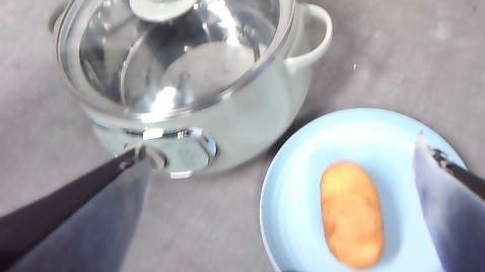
From the image, estimate how long the potato seen at (351,211) really is. Use a full sentence.
Tip to tip, the potato seen at (351,211) measures about 9.0 cm.
check: width of the potato seen at (351,211) < 2 cm? True or false?
False
So which is further, the plate seen at (375,138) or the potato seen at (351,211)? Use a full sentence.
Of the plate seen at (375,138) and the potato seen at (351,211), the one farther from the camera is the plate.
